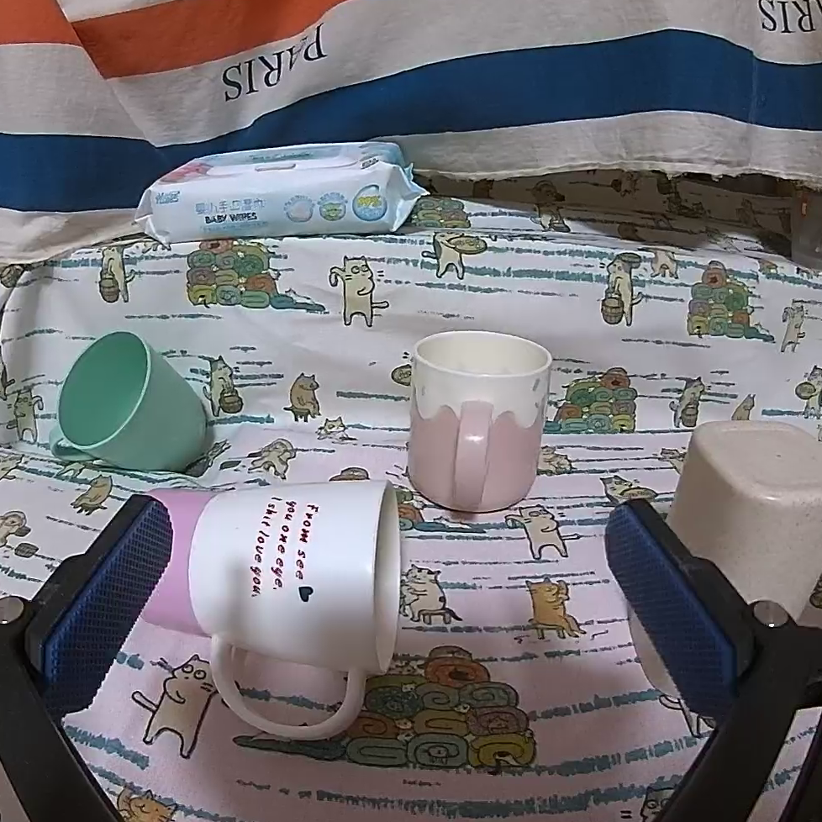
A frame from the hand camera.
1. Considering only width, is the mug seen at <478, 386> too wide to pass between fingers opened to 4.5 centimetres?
Yes.
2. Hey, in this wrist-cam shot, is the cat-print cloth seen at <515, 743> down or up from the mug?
down
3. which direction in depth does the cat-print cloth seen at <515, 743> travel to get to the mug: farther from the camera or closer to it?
farther
